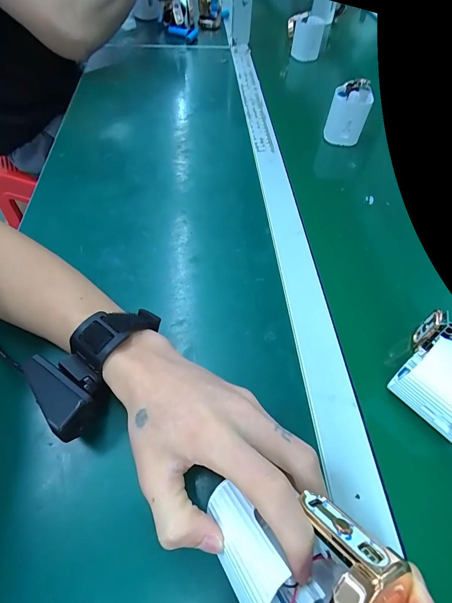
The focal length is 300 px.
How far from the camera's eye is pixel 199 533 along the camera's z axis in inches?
6.33

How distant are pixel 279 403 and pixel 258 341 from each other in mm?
59

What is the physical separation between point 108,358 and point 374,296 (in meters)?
0.27

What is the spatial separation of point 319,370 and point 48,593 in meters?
0.25

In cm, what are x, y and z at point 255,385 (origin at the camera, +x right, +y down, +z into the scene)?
(2.7, 7.6, 27.6)

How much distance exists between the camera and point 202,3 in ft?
2.40

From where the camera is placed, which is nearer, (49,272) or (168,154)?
(49,272)

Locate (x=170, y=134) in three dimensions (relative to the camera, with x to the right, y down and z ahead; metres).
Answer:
(-0.089, -0.266, 0.486)

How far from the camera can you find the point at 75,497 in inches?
8.86

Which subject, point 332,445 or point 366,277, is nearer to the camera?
point 332,445

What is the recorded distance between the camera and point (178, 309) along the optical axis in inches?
11.98

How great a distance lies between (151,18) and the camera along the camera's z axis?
76.2cm

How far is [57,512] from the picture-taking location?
0.718 ft

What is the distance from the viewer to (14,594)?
195 millimetres

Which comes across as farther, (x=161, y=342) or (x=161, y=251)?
(x=161, y=251)

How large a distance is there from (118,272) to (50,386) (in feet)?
0.46

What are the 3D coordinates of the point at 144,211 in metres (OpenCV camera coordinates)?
(-0.102, -0.114, 0.385)

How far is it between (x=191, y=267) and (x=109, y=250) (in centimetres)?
9.6

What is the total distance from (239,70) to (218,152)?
0.28 meters

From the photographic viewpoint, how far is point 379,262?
1.175 ft

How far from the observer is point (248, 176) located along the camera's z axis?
421 mm

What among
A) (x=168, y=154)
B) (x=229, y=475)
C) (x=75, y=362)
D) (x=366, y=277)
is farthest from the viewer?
(x=168, y=154)

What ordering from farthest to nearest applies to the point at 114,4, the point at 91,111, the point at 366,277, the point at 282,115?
1. the point at 282,115
2. the point at 114,4
3. the point at 91,111
4. the point at 366,277
